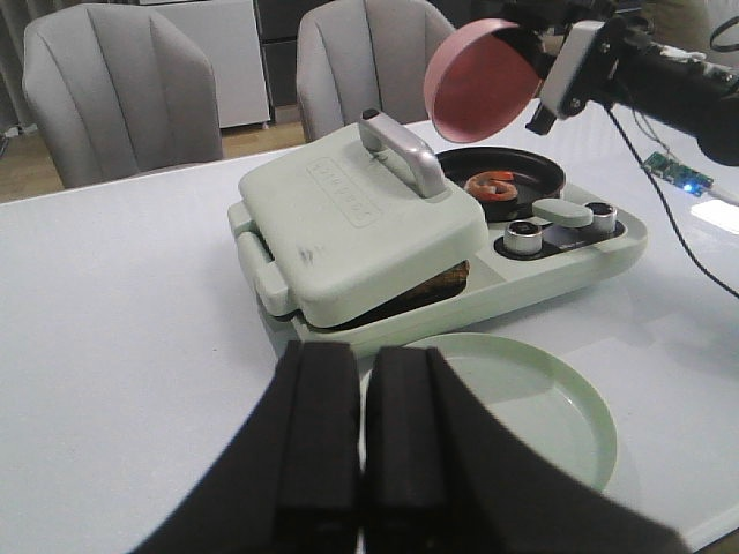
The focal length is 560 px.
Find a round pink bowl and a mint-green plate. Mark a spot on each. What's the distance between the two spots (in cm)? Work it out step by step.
Round pink bowl: at (480, 83), depth ≈ 58.4 cm
Mint-green plate: at (529, 389), depth ≈ 44.5 cm
Gap in the image plane ≈ 28.1 cm
Depth gap = 58.4 - 44.5 = 13.9 cm
Total distance = √(gap in the image plane² + depth gap²) = √(28.1² + 13.9²) = 31.3 cm
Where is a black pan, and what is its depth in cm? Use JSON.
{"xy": [537, 176], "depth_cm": 65.1}
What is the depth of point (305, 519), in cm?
7.3
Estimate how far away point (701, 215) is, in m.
0.677
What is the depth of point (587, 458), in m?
0.386
